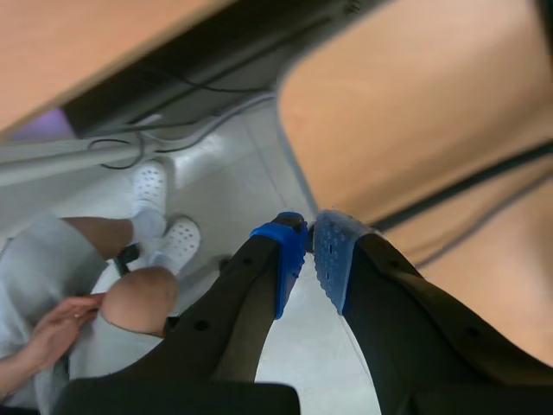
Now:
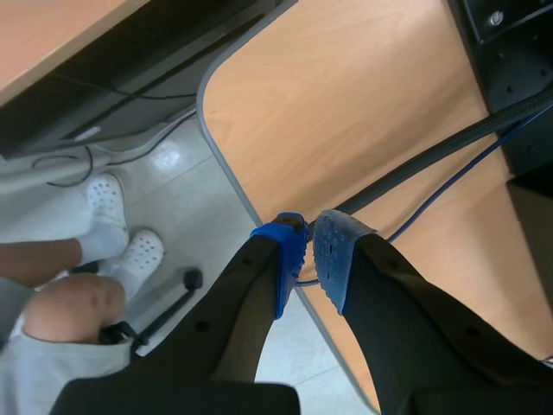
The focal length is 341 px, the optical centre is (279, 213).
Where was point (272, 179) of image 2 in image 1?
[337, 176]
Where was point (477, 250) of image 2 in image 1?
[537, 266]
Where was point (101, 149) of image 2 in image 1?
[151, 136]
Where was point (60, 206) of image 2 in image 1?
[107, 187]
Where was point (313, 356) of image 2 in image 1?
[335, 360]
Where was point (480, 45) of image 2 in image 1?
out of view
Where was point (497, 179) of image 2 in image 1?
out of view
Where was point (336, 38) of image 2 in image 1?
[417, 44]
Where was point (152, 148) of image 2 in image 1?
[199, 139]
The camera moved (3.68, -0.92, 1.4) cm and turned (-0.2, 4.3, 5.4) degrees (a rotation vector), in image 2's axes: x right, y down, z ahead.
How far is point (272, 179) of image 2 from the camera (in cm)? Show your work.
Same point in image 1: (337, 176)
Lens distortion: small
With the camera's turn undone = (337, 176) rotated by (0.2, -4.3, -5.4) degrees = (307, 171)
Shift in x = 307 - 272 = 35 px
Pixels from centre = 307 - 279 = 28 px
Depth = (focal length * move right - pixels from centre * move ahead) / shift = (341 * 3.68 - 28 * 1.4) / 35 = (1254.88 - 39.2) / 35 = 1215.68 / 35 = 34.7 cm
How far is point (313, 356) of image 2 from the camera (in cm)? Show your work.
Same point in image 1: (335, 360)
Lens distortion: small
With the camera's turn undone = (335, 360) rotated by (0.2, -4.3, -5.4) degrees = (322, 352)
Shift in x = 322 - 313 = 9 px, too small to triangulate
Depth: about 127.4 cm
